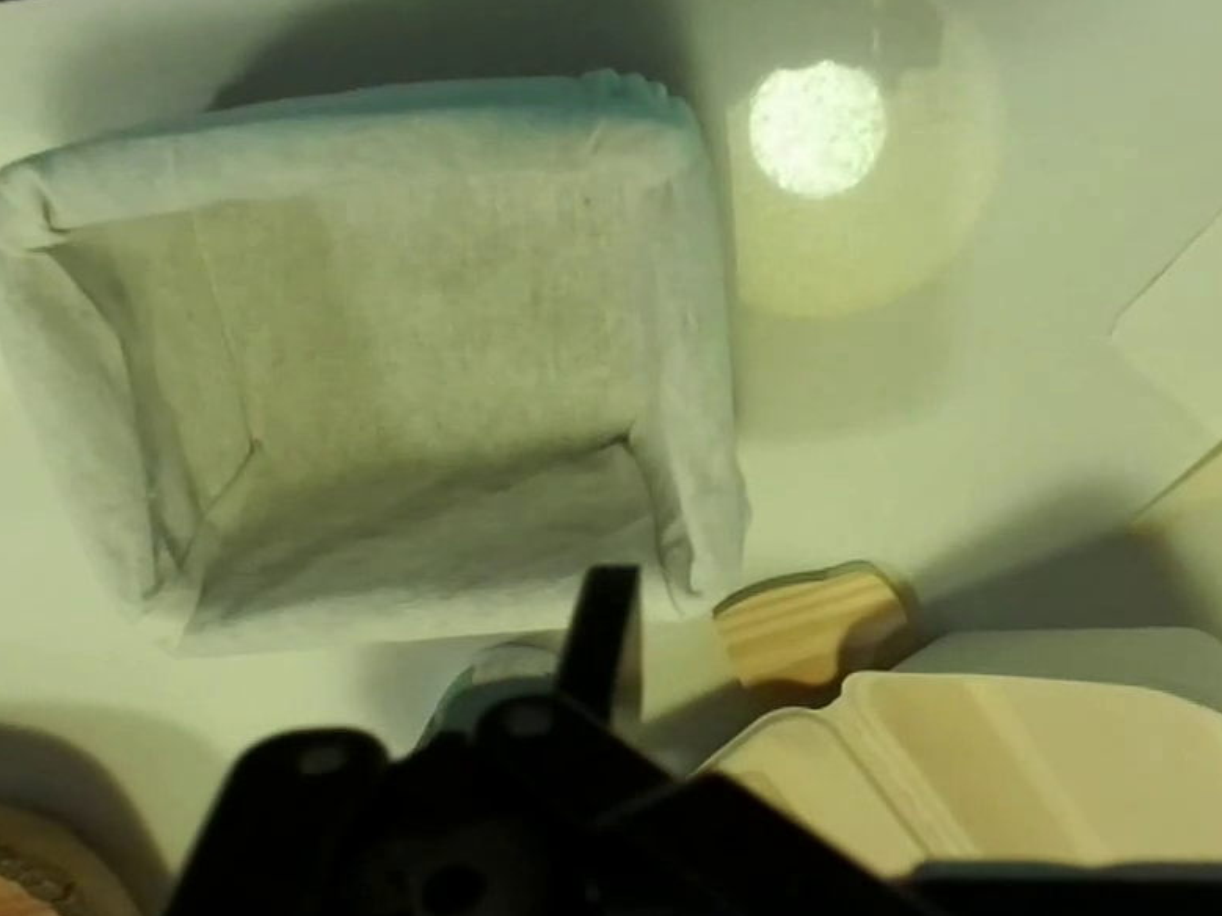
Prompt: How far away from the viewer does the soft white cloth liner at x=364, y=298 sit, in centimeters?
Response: The soft white cloth liner at x=364, y=298 sits about 33.4 centimeters away.

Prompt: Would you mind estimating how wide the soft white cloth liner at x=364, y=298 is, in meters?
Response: Looks like 0.159 meters.

